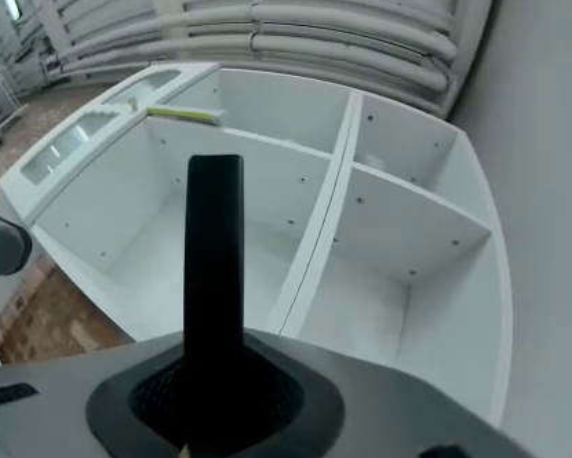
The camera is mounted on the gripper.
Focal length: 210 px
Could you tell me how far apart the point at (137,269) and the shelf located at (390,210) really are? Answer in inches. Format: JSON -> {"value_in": 20.9}
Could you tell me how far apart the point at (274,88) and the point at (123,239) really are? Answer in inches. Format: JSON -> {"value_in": 22.4}
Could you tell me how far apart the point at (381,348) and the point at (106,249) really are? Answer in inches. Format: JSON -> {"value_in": 24.8}
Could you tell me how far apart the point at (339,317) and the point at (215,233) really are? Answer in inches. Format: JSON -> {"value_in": 16.2}
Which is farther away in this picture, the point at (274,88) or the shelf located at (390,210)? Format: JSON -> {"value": "point at (274,88)"}
